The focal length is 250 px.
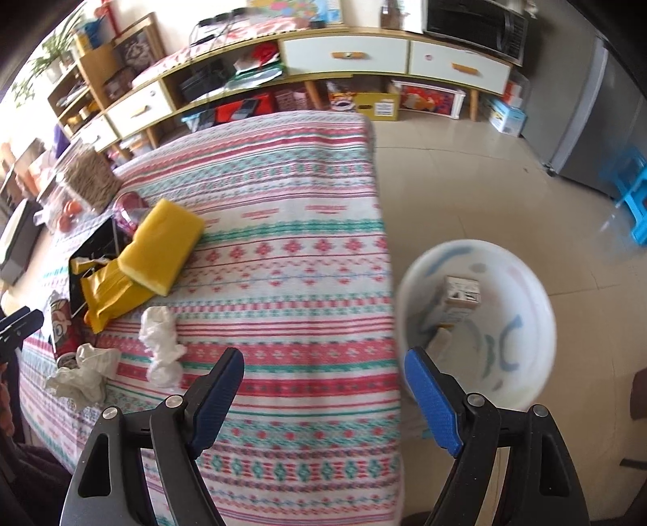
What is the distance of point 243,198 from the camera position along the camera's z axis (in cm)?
26.6

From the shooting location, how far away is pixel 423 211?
636 millimetres

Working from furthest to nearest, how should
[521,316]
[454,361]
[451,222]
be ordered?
[451,222] → [454,361] → [521,316]

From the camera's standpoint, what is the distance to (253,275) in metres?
0.220

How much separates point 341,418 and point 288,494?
77mm

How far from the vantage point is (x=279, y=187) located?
0.871 ft

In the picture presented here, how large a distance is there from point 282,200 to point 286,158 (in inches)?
3.06

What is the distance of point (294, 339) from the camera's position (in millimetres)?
193

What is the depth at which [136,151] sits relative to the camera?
0.929 m

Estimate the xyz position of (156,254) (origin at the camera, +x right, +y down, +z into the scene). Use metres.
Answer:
(-0.157, -0.029, 0.193)

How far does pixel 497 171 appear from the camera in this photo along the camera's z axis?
706mm

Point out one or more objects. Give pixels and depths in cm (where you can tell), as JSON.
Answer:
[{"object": "white basin", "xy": [477, 320], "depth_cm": 31.9}, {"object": "small carton", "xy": [461, 297], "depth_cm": 26.4}, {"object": "blue stool", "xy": [631, 194]}, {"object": "tissue wad", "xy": [162, 344], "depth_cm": 17.0}, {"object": "cabinet", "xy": [364, 53]}]

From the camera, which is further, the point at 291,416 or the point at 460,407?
the point at 291,416

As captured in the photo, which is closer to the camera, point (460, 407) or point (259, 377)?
point (460, 407)

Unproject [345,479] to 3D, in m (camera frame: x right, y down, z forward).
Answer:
(0.015, 0.145, 0.145)

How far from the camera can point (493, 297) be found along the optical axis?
0.881 ft

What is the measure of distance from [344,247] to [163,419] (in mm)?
201

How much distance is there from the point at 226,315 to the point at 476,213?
2.371ft
